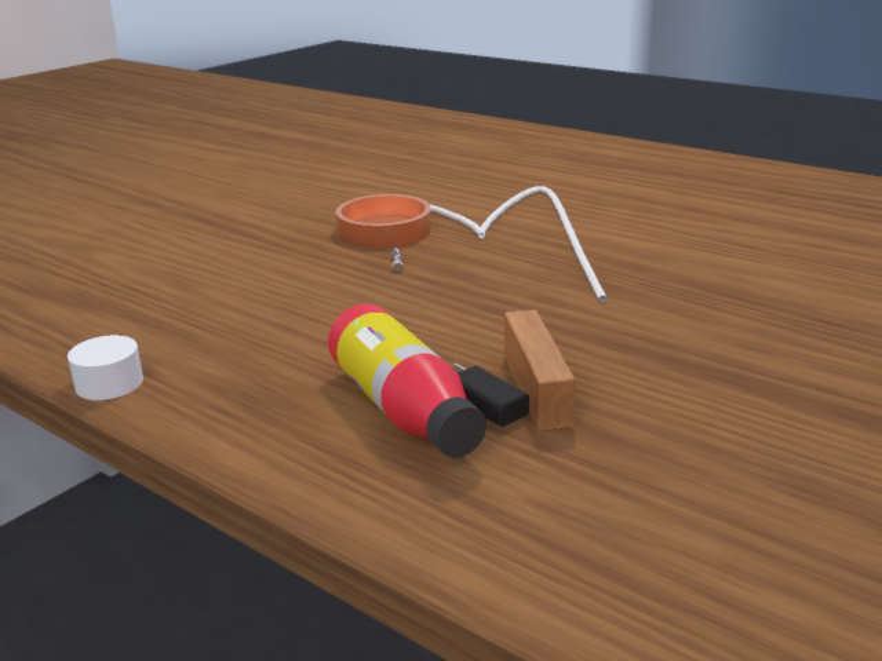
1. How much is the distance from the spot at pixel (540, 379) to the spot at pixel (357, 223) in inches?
about 12.6in
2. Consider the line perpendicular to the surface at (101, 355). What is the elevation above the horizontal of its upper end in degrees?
about 90°
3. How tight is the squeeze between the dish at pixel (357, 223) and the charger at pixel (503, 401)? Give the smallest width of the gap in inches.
about 9.2in
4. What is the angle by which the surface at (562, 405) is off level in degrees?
about 90°
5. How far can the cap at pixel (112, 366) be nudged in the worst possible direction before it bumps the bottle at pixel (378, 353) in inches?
about 4.8in
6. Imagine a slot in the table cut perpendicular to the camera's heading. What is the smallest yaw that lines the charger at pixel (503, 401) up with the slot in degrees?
about 52°
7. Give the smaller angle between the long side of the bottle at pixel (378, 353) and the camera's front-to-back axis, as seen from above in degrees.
about 28°
